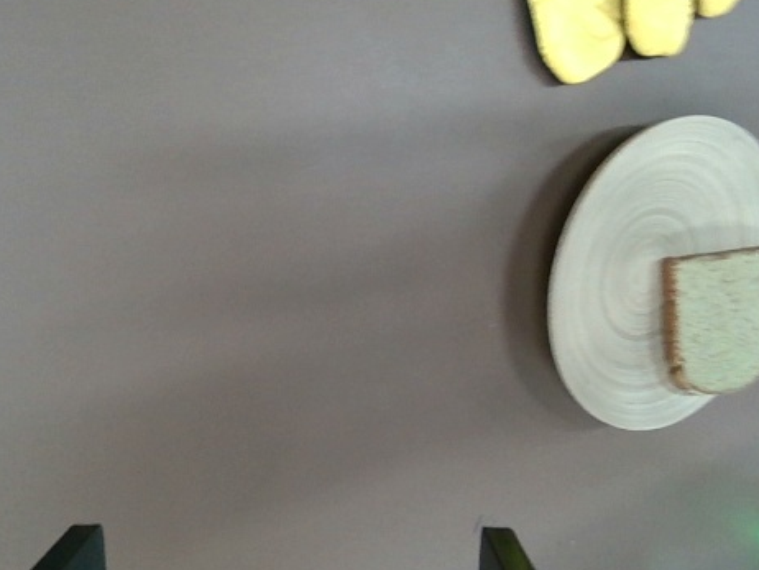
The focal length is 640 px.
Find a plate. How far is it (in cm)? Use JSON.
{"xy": [625, 283], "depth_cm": 61.2}
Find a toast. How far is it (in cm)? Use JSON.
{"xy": [717, 321], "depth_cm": 63.0}
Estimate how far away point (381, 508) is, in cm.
57.6
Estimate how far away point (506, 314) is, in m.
0.583
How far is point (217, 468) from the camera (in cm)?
50.1
